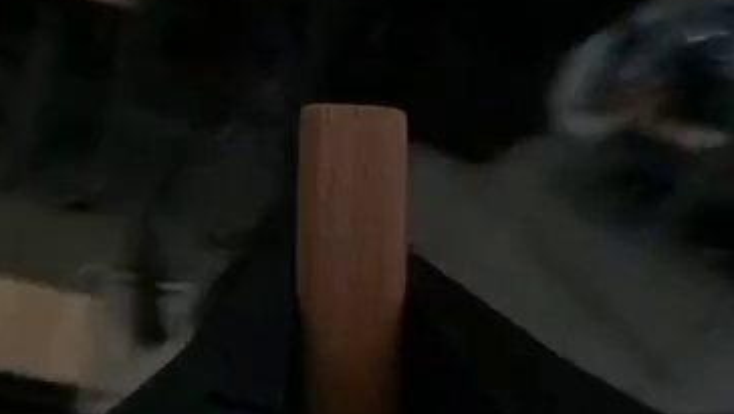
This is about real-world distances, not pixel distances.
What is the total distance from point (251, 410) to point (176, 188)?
2539 mm

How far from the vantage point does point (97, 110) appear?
8.146 feet

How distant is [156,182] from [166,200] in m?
0.158

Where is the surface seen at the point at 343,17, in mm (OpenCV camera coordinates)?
(-7, -57, 195)

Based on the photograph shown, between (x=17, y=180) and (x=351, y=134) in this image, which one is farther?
(x=17, y=180)

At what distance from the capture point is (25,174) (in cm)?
217.2

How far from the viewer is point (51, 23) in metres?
2.195

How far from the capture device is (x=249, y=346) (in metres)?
0.073

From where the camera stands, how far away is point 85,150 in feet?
8.121

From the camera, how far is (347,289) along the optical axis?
0.086 metres

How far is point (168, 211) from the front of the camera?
2303 millimetres

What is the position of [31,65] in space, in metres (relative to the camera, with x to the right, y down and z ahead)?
(-1.237, -0.519, 2.252)

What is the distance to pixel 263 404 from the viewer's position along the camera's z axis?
62mm

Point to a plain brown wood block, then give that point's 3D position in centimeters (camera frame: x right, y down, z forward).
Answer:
(349, 273), at (-0.3, 0.9, 8.6)

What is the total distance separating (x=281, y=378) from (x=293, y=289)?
24 mm

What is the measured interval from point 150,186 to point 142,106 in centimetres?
31.2

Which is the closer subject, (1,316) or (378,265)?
(378,265)

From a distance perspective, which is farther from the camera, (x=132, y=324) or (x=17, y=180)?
(x=17, y=180)
